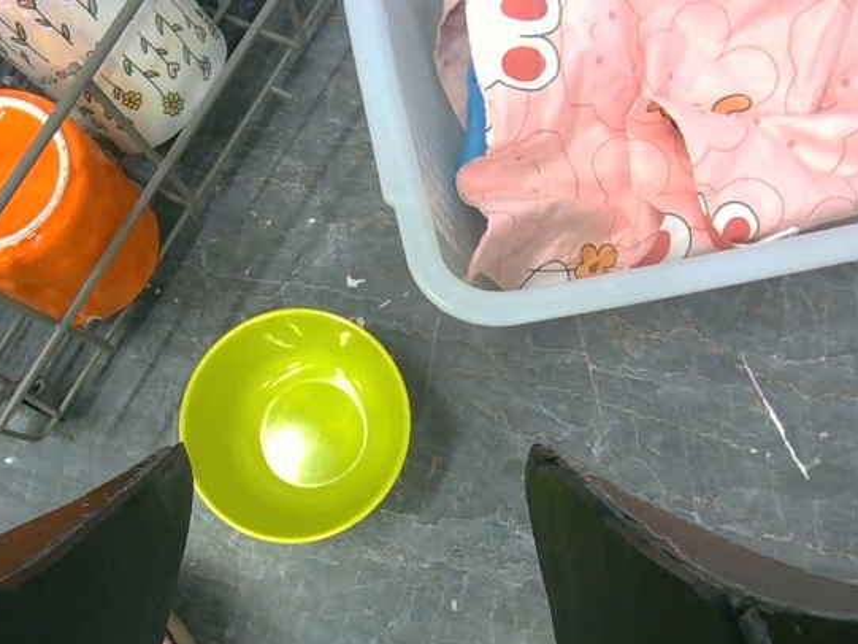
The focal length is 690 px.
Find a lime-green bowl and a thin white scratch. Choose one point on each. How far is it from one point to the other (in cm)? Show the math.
Lime-green bowl: pixel (295, 403), depth ≈ 37.3 cm
Thin white scratch: pixel (776, 421), depth ≈ 34.5 cm
Offset in the image plane ≈ 24.6 cm
Depth offset = 37.3 - 34.5 = 2.8 cm
Total distance = sqrt(offset in the image plane^2 + depth offset^2) = sqrt(24.6^2 + 2.8^2) = 24.8 cm
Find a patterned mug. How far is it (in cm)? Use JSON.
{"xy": [168, 54], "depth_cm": 32.9}
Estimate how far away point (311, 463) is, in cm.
36.8
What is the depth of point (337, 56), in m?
0.42
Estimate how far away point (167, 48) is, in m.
0.33
